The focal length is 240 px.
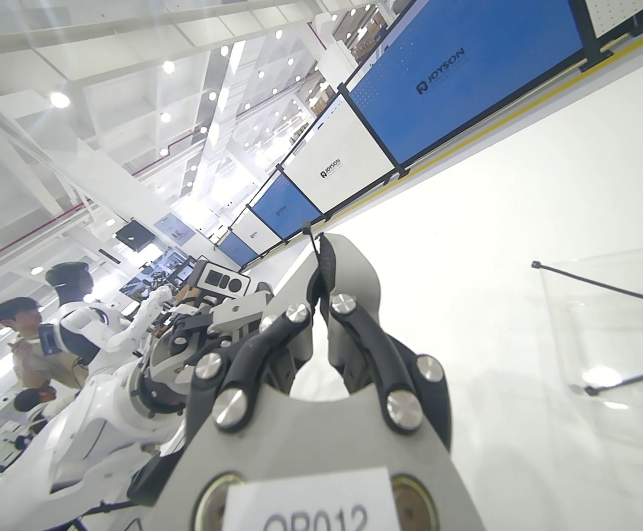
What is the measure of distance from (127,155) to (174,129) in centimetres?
138.2

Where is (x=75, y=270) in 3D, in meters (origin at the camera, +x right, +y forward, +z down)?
(-1.562, 1.391, 0.107)

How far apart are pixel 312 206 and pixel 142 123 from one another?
234.49 inches

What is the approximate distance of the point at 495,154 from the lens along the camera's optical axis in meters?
0.39

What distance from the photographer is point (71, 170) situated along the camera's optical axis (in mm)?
4560

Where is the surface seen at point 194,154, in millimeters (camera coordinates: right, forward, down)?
(-3876, 6668, -2963)

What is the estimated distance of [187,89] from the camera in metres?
6.08

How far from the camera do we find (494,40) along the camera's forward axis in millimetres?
1563

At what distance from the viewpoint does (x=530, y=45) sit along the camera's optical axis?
1.51 m

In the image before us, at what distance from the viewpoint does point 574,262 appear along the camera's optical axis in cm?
19.2

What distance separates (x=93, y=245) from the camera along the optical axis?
5921 millimetres

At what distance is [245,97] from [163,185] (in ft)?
11.56

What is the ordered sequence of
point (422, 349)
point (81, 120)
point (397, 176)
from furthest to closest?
1. point (81, 120)
2. point (397, 176)
3. point (422, 349)

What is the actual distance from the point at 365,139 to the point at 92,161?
5.93 meters

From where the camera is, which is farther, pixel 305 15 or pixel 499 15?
pixel 305 15

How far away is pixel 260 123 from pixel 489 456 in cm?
796.2

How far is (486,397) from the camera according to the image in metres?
0.17

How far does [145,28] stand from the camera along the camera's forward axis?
4937 millimetres

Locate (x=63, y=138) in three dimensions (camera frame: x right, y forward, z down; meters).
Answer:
(-5.313, 4.494, -2.335)

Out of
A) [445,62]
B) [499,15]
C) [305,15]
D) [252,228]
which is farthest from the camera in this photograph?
[305,15]

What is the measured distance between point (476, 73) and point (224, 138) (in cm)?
668.2

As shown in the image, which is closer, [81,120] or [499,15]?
[499,15]

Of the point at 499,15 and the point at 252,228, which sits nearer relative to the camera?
the point at 499,15
